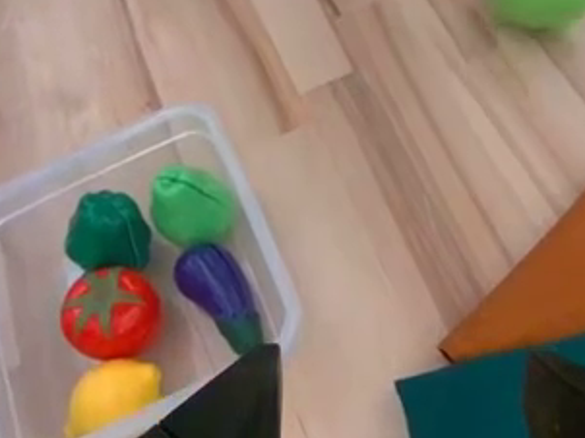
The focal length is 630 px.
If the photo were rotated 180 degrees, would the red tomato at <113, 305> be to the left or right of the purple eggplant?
Right.
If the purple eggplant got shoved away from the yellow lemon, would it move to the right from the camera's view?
Yes.
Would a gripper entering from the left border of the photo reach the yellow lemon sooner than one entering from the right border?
Yes.
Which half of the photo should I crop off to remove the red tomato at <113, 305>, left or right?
Left.
